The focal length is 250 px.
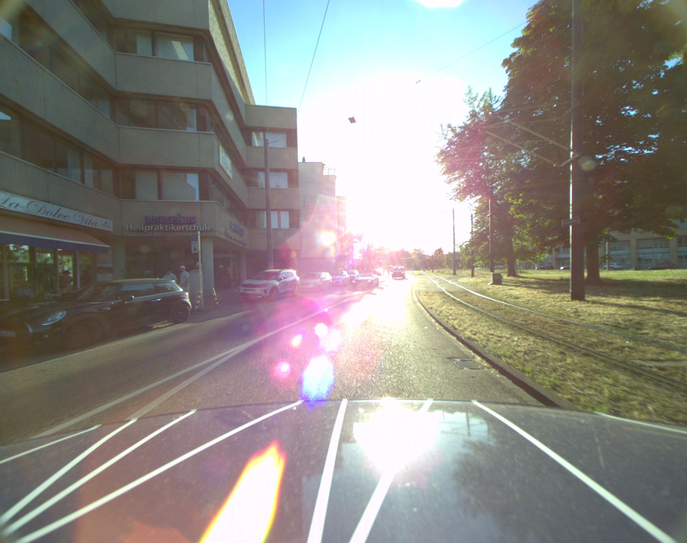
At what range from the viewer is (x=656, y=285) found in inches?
464

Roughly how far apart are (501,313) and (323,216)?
33730 millimetres

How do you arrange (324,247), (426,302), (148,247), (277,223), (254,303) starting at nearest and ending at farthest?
(426,302), (254,303), (148,247), (277,223), (324,247)

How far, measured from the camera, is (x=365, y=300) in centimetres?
1340

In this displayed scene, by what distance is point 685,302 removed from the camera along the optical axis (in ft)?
25.7

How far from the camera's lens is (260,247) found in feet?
78.7

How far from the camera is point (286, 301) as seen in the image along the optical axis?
14171 mm

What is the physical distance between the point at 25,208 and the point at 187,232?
5.82 meters

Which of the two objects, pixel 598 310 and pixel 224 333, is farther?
pixel 598 310

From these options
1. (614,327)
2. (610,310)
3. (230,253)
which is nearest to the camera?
(614,327)

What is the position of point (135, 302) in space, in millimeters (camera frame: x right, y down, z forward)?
(-5763, 860, 7016)

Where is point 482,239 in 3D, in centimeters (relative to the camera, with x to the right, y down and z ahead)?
(1302, -299, 2337)

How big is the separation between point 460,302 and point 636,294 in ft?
20.6

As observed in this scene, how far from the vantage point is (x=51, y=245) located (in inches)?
349

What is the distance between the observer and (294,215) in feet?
82.2

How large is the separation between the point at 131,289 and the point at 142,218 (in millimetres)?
9349

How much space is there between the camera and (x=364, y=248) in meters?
60.5

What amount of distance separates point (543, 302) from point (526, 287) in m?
5.19

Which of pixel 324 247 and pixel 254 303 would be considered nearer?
pixel 254 303

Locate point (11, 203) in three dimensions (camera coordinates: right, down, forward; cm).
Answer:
(-1102, -227, 848)

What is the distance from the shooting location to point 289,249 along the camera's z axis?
2444cm

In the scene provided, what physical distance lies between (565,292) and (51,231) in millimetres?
21611
